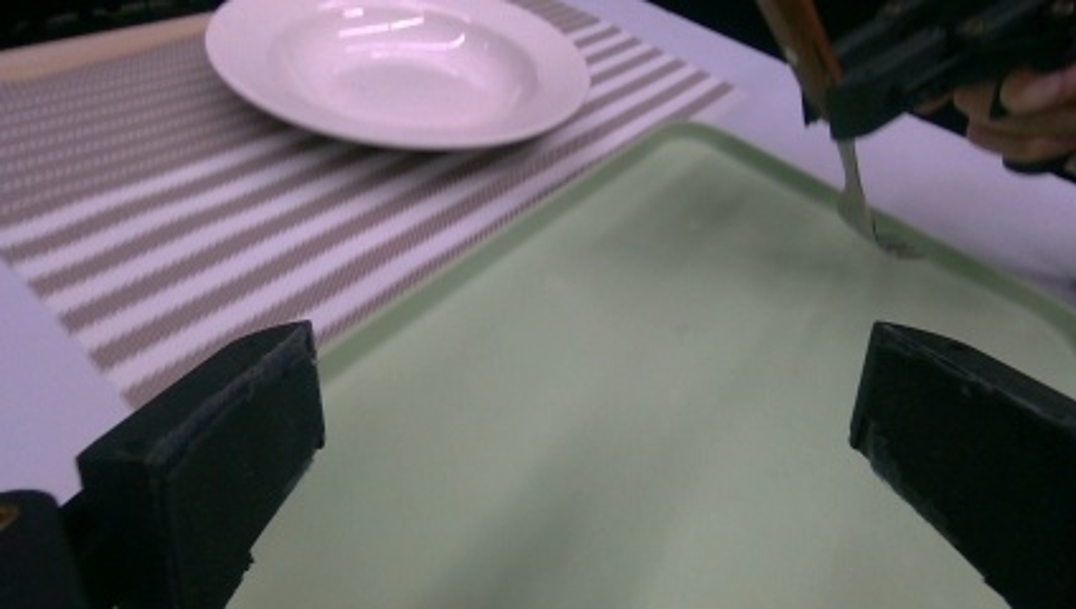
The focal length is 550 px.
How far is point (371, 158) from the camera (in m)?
0.294
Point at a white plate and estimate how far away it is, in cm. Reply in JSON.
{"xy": [427, 74], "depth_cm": 35.5}
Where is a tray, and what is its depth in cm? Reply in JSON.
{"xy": [587, 455], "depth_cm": 19.6}
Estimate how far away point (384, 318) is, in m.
0.211
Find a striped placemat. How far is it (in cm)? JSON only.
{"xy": [204, 224], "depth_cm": 24.1}
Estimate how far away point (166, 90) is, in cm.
30.4
